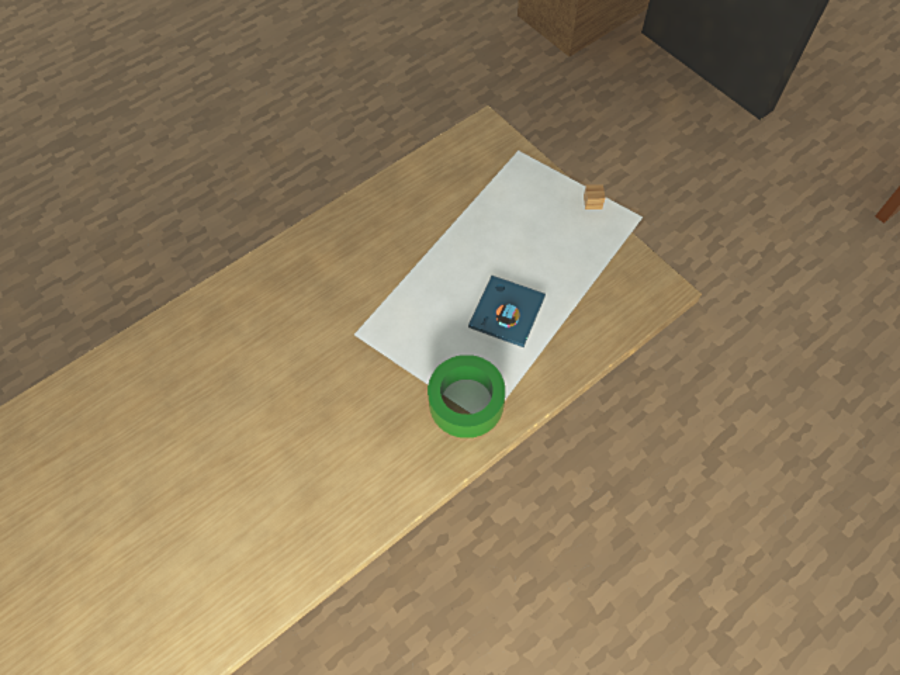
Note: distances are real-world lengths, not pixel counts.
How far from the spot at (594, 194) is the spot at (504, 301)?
approximately 25.1 cm
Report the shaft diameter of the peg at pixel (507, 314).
approximately 3.7 cm
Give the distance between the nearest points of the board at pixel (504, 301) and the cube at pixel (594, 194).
approximately 18.9 cm
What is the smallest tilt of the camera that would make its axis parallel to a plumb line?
approximately 28 deg
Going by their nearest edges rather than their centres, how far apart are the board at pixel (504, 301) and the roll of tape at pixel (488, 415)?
approximately 6.2 cm
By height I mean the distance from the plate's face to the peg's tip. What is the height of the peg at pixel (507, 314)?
approximately 0.7 cm
